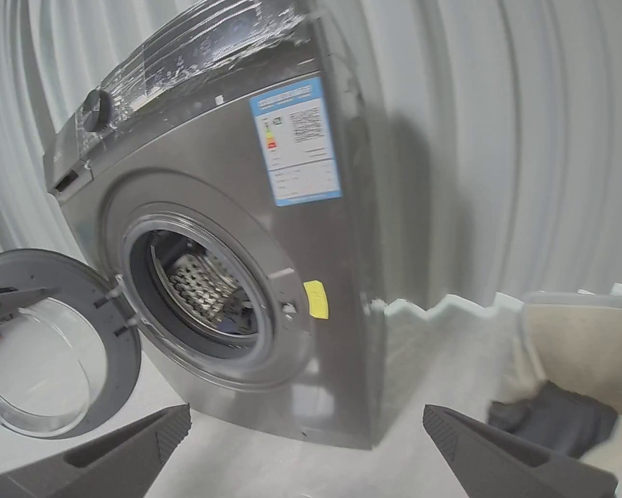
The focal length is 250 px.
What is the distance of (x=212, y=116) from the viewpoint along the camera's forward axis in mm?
237

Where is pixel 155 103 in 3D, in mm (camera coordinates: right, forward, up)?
(-173, 237, 171)

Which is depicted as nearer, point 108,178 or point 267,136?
point 267,136

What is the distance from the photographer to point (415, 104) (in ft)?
2.110

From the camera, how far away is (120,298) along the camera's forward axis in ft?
1.495

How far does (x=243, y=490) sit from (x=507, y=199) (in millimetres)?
1115

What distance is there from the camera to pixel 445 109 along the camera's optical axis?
652 millimetres

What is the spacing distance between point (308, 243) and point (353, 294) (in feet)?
0.268

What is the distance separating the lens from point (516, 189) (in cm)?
68.6

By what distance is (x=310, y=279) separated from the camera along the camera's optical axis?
29.9cm

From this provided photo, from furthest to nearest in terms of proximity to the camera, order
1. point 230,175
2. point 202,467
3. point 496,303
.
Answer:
point 496,303 > point 202,467 > point 230,175

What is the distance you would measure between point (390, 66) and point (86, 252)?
3.057 feet

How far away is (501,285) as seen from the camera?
85.0cm

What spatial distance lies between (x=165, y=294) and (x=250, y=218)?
379mm

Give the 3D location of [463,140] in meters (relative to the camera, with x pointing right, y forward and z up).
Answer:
(0.480, 0.702, 0.355)

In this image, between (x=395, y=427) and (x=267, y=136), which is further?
(x=395, y=427)

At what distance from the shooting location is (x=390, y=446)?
1.628 feet

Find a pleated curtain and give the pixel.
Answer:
(513, 105)
